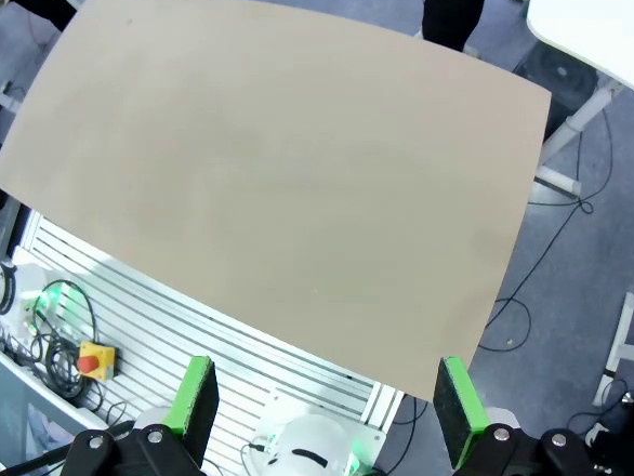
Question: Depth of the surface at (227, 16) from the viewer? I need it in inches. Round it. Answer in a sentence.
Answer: The range from the camera to the surface at (227, 16) is 29 inches.

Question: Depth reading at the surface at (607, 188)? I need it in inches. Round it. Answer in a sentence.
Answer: From where the picture was taken, the surface at (607, 188) is about 54 inches away.

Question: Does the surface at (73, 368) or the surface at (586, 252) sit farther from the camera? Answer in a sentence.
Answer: Between the surface at (73, 368) and the surface at (586, 252), the greater distance from the camera belongs to the surface at (586, 252).

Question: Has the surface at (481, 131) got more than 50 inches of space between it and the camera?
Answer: No.

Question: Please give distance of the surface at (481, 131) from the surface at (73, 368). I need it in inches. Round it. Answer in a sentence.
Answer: The real-world distance between the surface at (481, 131) and the surface at (73, 368) is approximately 41 inches.

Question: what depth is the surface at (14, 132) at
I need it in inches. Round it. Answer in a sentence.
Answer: The distance from the camera to the surface at (14, 132) is 31 inches.

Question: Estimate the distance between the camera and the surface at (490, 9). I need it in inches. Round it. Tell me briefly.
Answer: The surface at (490, 9) sits 63 inches from the camera.

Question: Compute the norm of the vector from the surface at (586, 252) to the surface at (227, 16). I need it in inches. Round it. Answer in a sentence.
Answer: The segment joining the surface at (586, 252) and the surface at (227, 16) has a length of 61 inches.

